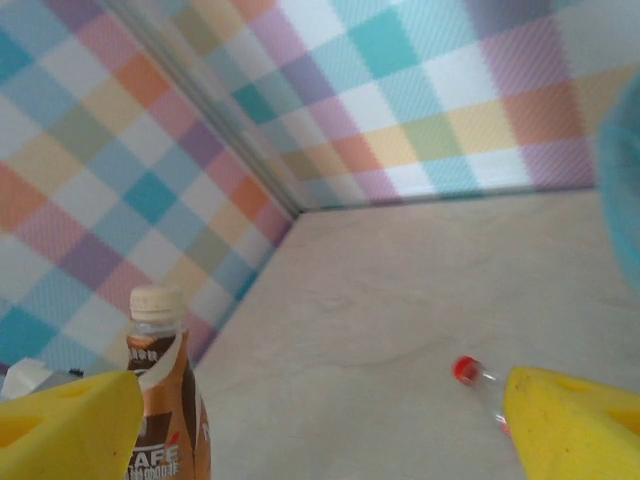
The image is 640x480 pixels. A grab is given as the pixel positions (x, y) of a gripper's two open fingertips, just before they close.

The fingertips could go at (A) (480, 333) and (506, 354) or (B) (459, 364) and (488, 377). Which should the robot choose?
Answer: B

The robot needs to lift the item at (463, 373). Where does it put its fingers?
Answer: [[470, 395], [472, 354]]

